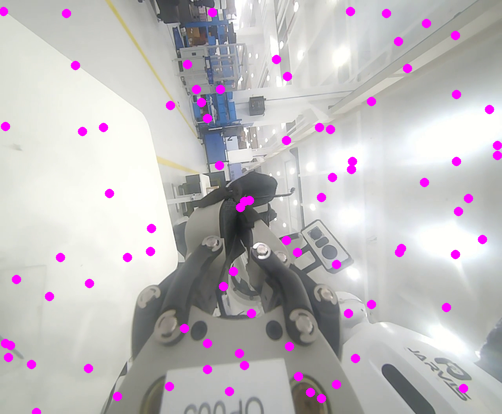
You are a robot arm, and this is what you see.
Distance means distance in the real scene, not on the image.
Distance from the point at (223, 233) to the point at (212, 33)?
599.5 centimeters.
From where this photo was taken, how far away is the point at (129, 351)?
36.8 centimeters.
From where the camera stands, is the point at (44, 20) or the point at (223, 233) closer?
The point at (223, 233).
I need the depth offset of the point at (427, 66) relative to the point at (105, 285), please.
250.8 centimeters.
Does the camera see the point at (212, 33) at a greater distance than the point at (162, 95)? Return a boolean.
True
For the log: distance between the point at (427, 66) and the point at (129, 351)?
483.7 centimeters.
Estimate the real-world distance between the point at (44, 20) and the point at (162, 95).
211.4 centimeters.
